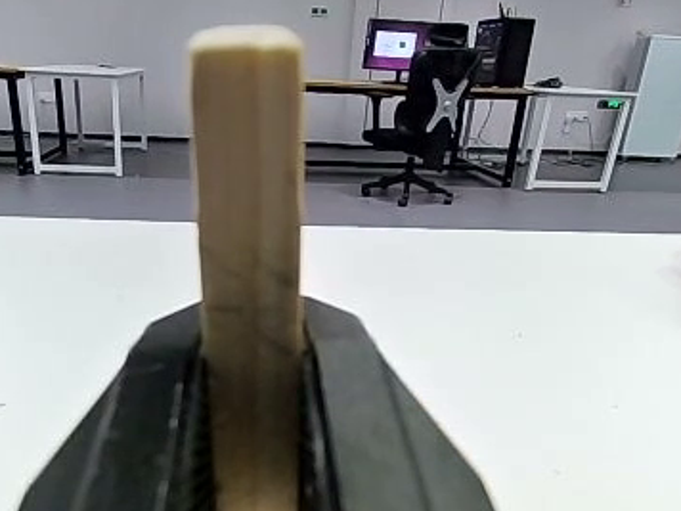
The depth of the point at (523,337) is 37 cm.
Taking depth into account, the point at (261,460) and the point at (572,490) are 20 cm apart.
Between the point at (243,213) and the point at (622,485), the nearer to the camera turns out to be the point at (243,213).
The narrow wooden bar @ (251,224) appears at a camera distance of 7 cm.
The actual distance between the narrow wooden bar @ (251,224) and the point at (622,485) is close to 24 cm.
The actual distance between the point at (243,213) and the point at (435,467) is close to 4 cm.
